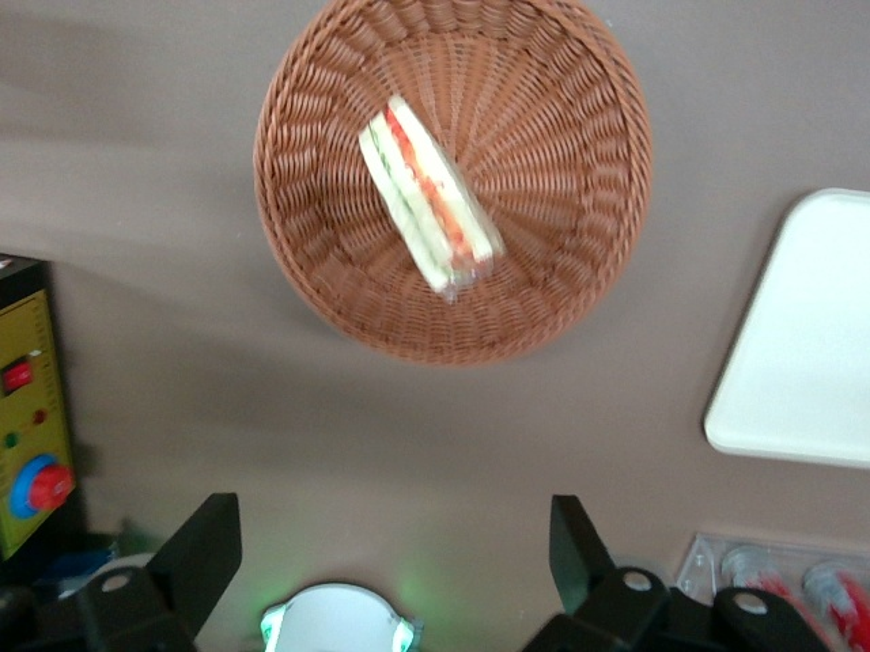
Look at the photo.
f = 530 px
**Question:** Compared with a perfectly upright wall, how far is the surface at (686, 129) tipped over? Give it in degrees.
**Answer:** 90°

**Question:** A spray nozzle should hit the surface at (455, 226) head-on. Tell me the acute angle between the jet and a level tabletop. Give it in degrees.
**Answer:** 50°

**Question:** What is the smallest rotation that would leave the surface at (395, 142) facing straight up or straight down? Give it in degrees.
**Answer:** 48°

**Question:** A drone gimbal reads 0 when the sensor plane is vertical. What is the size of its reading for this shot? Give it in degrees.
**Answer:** 66°

